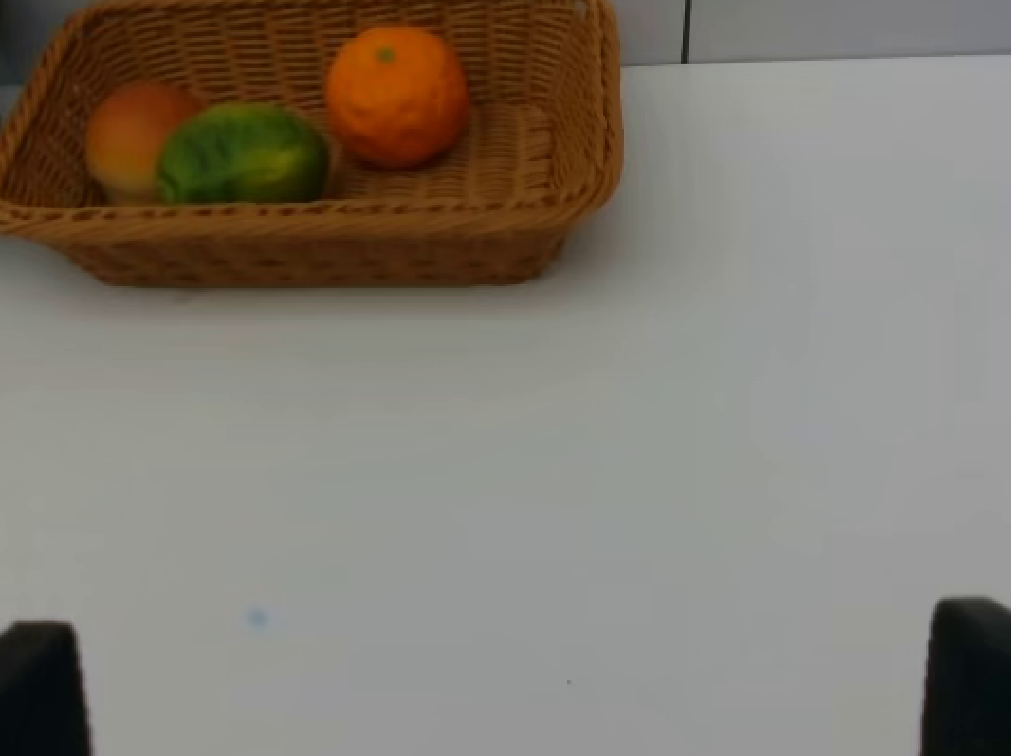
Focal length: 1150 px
1. Camera distance of the orange at 395,88?
around 0.56 meters
2. What's the camera depth reading for the green fruit at 243,152?
around 0.53 meters
3. How wide does the orange at 395,88 measure?
around 0.07 meters
4. how far away is the tan basket at 488,215 from the camera in this shot
around 0.49 meters
